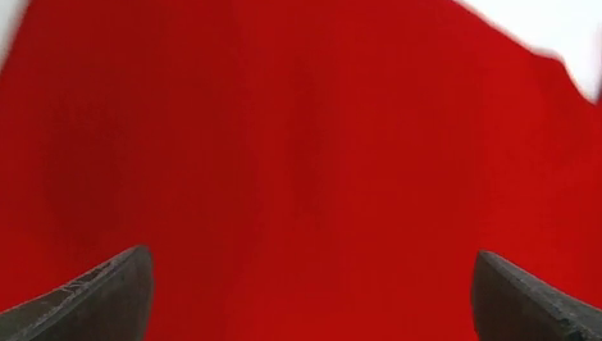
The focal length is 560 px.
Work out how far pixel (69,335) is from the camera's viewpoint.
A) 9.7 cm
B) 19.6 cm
A
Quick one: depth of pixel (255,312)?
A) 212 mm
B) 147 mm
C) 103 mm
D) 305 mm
D
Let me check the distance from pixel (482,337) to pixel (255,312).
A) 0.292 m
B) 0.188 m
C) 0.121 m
B
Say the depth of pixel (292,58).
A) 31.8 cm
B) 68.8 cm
A
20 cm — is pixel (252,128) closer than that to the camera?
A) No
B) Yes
A
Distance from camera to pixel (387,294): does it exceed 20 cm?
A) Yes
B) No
A
